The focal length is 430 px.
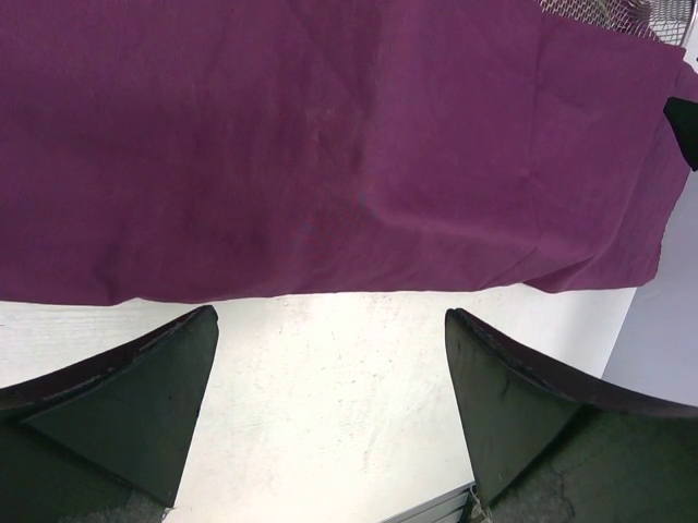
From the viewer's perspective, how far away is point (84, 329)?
231 millimetres

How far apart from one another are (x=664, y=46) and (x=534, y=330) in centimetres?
33.3

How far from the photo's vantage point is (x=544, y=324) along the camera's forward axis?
564 millimetres

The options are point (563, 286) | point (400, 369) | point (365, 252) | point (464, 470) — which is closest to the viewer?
point (365, 252)

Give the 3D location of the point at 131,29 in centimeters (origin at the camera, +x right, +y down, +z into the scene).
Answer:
(-10.0, -11.0, 19.7)

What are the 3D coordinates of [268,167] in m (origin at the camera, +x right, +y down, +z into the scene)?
(-0.043, -0.055, 0.236)

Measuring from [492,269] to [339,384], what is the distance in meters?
0.16

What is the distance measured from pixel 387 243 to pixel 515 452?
0.641ft

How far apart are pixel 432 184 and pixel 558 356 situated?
1.561 ft

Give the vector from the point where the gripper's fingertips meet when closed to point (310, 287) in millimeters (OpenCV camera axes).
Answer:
(-19, -3, 135)

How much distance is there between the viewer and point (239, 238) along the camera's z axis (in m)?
0.24

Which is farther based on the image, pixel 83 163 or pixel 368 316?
pixel 368 316

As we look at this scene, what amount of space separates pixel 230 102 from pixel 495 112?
0.647 feet

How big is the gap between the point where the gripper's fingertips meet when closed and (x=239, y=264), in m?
0.12

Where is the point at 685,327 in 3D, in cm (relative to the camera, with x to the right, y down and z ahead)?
(58.8, 10.6, 73.6)

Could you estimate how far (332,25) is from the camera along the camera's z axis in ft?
0.71

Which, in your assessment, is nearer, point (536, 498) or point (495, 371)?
point (536, 498)

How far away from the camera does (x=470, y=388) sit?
0.12m

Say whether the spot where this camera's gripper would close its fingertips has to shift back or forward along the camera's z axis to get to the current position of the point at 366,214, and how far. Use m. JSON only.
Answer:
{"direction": "forward", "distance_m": 0.101}

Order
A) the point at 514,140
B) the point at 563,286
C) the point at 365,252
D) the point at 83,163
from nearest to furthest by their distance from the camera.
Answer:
the point at 83,163 → the point at 365,252 → the point at 514,140 → the point at 563,286

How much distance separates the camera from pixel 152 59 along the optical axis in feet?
0.67

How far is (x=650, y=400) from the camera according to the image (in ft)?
0.23

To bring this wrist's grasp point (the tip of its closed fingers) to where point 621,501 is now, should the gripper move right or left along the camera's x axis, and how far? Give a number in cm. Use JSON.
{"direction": "right", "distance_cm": 4.3}

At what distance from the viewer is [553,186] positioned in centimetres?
37.1

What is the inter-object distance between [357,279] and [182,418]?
19.2 cm

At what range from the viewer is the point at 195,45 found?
0.696 feet

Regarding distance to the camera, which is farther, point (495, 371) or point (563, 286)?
point (563, 286)
